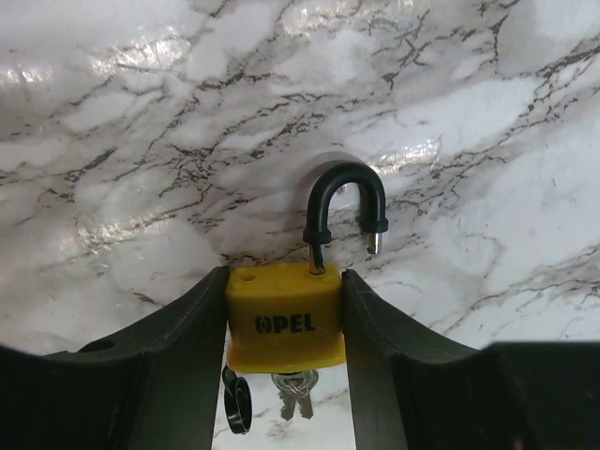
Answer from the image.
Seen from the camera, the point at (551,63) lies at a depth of 14 cm.
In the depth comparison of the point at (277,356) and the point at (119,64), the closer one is the point at (119,64).
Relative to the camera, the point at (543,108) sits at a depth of 14 cm.
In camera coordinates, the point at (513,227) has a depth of 17 cm.
